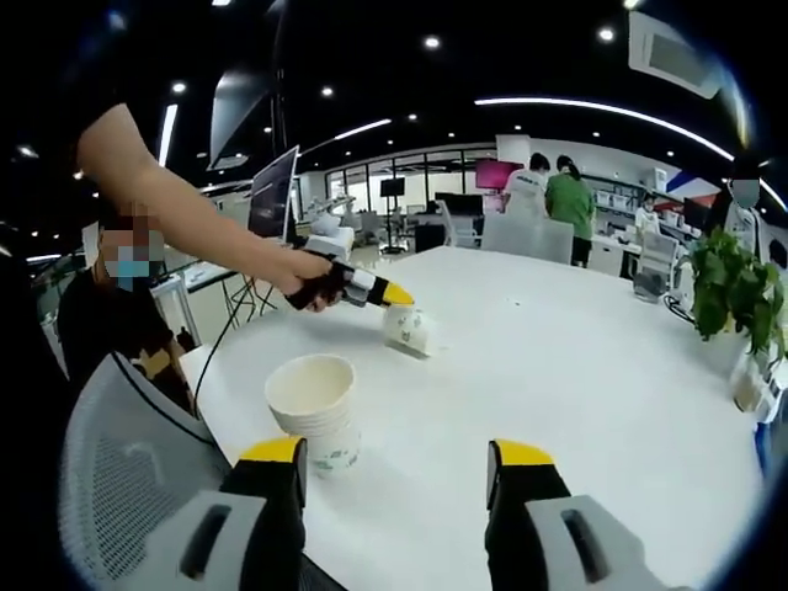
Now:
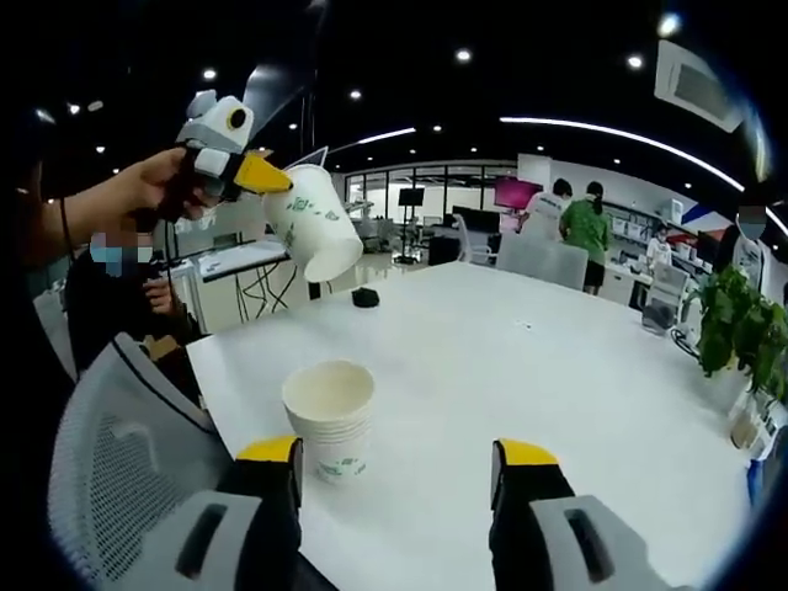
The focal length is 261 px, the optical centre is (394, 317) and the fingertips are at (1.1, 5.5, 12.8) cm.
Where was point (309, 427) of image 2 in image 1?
[293, 423]
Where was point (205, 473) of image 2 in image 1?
[204, 479]
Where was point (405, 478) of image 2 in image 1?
[398, 467]
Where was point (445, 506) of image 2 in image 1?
[441, 495]
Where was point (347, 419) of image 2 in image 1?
[328, 411]
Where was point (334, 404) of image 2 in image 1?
[315, 397]
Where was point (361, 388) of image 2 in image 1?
[341, 379]
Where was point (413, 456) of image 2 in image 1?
[405, 444]
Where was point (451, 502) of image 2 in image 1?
[447, 491]
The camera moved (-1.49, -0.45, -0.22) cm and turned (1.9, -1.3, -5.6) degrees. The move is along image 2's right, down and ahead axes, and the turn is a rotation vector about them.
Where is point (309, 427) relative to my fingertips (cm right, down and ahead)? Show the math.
Same point in image 1: (293, 423)
Lens distortion: too large to triangulate
Depth by eye ≈ 15.6 cm
Right of the camera ≈ -5.7 cm
Down from the camera ≈ 7.4 cm
Offset = (right, down, depth) - fingertips = (-5.7, 7.4, 15.6) - (1.1, 5.5, 12.8) = (-6.8, 1.9, 2.8) cm
Is that point where the fingertips would close? no
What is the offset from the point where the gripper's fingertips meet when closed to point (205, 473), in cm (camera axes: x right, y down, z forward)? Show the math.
Same point in image 1: (204, 479)
Lens distortion: too large to triangulate
Depth by eye ≈ 17.2 cm
Right of the camera ≈ -18.9 cm
Down from the camera ≈ 15.6 cm
Offset = (right, down, depth) - fingertips = (-18.9, 15.6, 17.2) - (1.1, 5.5, 12.8) = (-20.0, 10.1, 4.4) cm
Is that point where the fingertips would close? no
